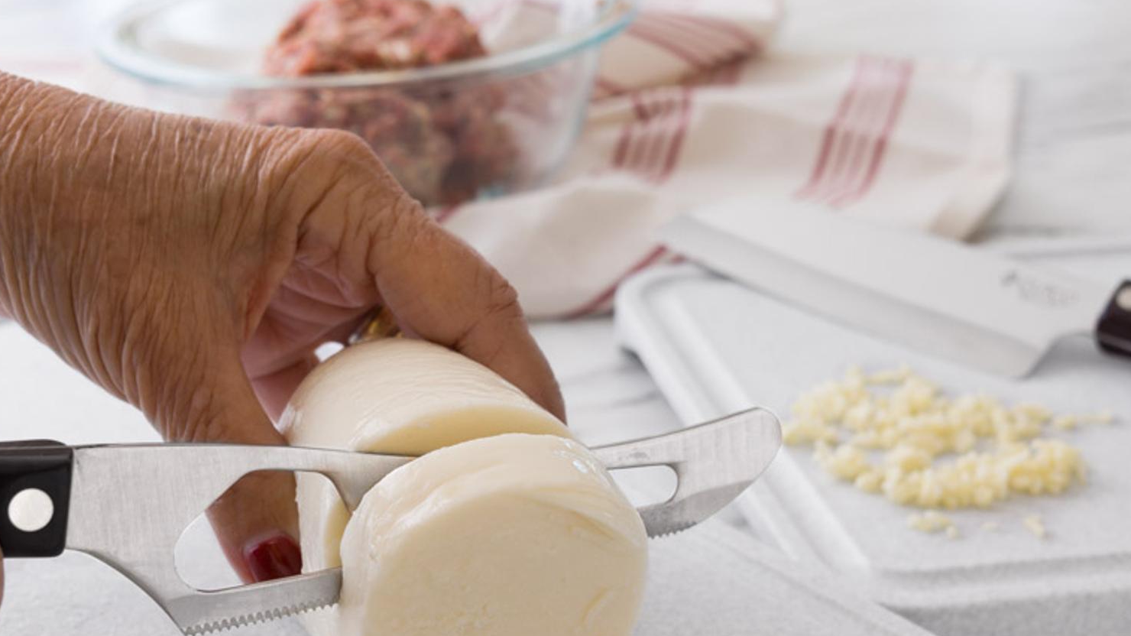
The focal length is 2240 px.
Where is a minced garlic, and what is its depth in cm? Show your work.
Pixel: (934, 444)
Edges: (790, 423), (1084, 465)
Span in pixels = √((1084 − 790)² + (465 − 423)²) = 297 px
Actual span ≈ 7.6 cm
Distance from the camera = focal length × actual span ÷ span in pixels = 2240 × 7.6 ÷ 297 = 57.3 cm
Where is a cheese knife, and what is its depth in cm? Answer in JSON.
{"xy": [192, 475], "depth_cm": 43.6}
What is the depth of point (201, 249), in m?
0.479
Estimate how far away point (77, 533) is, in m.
0.430
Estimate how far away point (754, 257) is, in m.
0.662
